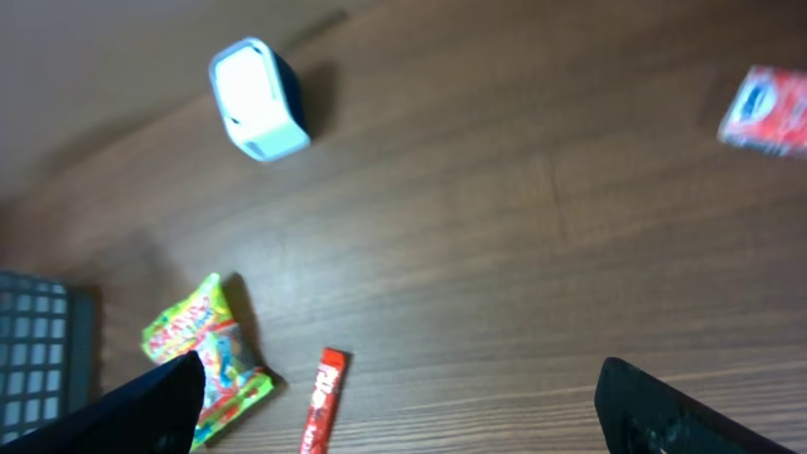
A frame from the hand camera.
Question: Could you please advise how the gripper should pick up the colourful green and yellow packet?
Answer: Please grip it gently by its edges, as the soft-looking packet could be crushed.

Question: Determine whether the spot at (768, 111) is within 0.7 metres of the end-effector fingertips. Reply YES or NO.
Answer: YES.

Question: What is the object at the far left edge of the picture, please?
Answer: A dark basket with a grid of openings

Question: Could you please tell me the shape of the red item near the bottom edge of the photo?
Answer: Long, narrow stick shape

